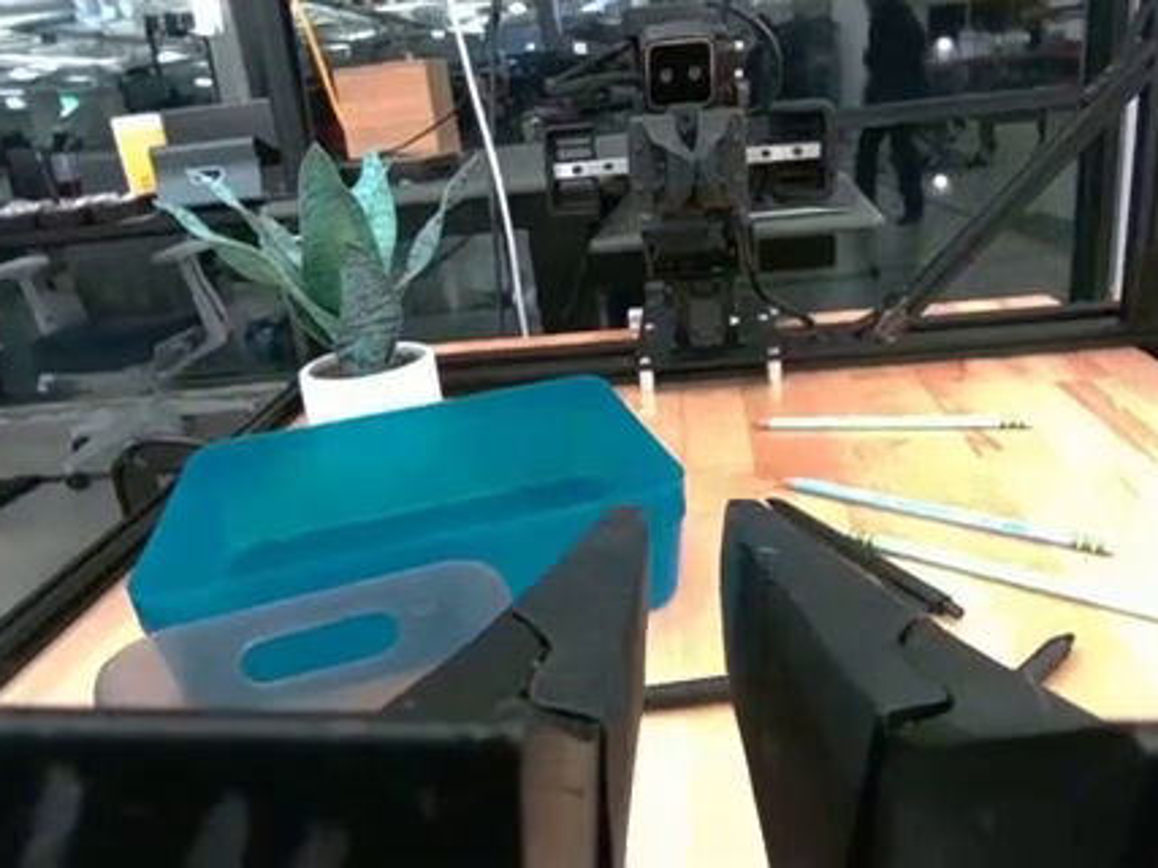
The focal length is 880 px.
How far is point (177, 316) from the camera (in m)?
3.195
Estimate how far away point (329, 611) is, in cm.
32.4
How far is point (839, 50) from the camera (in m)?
2.831
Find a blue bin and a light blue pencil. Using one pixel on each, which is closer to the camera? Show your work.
Blue bin: at (481, 476), depth ≈ 57.1 cm
Light blue pencil: at (928, 511), depth ≈ 49.6 cm
Compare the depths: 49.6 < 57.1
Closer to the camera: light blue pencil
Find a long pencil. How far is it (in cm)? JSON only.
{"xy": [974, 568], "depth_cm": 43.6}
